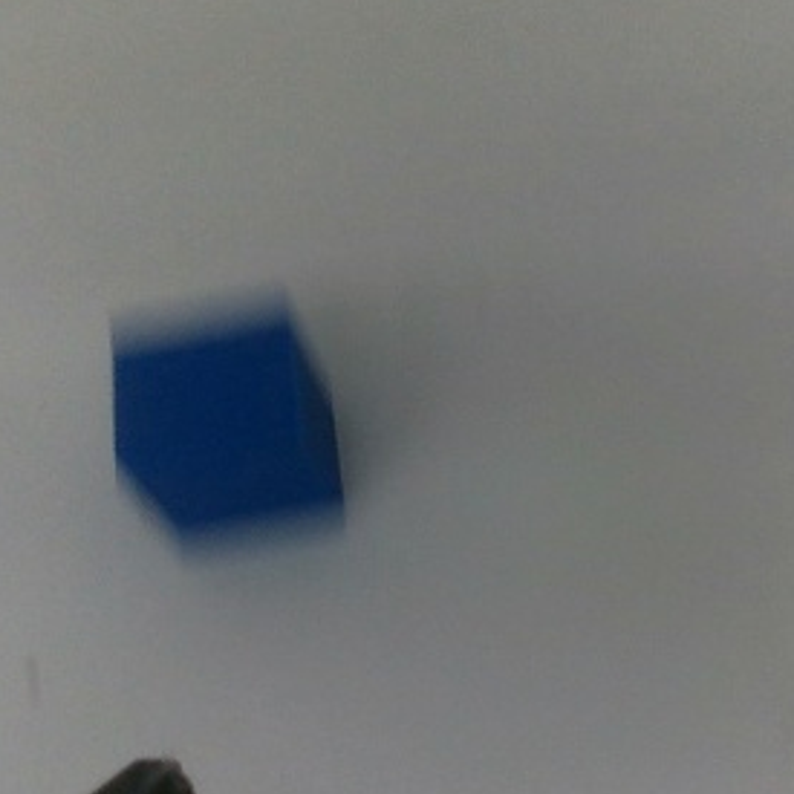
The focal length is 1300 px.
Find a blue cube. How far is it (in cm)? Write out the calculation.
Position in the image: (223, 417)
Endpoints: (208, 313), (236, 524)
Size in the image = √((236 - 208)² + (524 - 313)²) = 213 px
Actual size ≈ 6.1 cm
Distance = focal length · actual size / size in the image = 1300 · 6.1 / 213 = 37.2 cm
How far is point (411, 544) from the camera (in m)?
0.378
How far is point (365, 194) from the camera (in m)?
0.432
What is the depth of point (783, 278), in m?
0.401
